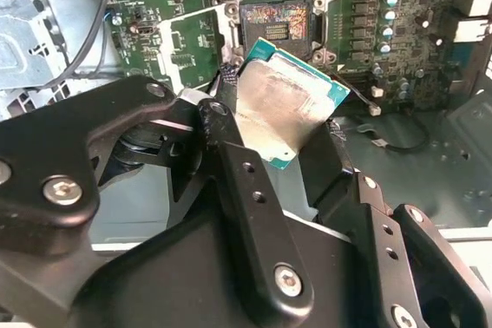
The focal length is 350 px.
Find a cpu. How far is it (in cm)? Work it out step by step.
Pixel: (280, 102)
Endpoints: (236, 82), (313, 128)
Size in pixels = sqrt((313 - 236)^2 + (128 - 82)^2) = 90 px
True size: about 4.0 cm
Depth = focal length * true size / size in pixels = 350 * 4.0 / 90 = 15.6 cm
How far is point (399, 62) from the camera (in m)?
0.31
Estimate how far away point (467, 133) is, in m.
0.26
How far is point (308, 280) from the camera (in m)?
0.06
